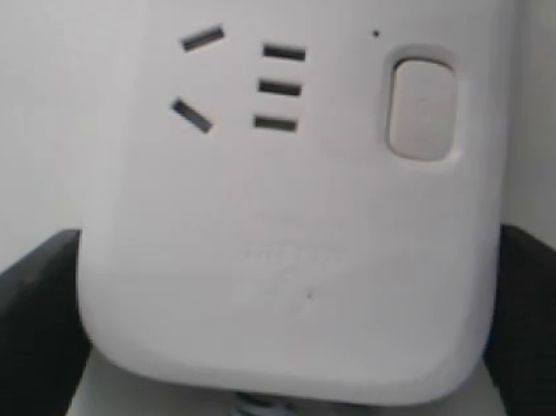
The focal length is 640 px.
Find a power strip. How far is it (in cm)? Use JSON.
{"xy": [291, 235], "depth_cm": 10.0}
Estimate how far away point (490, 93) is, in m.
0.108
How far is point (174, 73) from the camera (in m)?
0.104
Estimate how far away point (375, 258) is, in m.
0.101
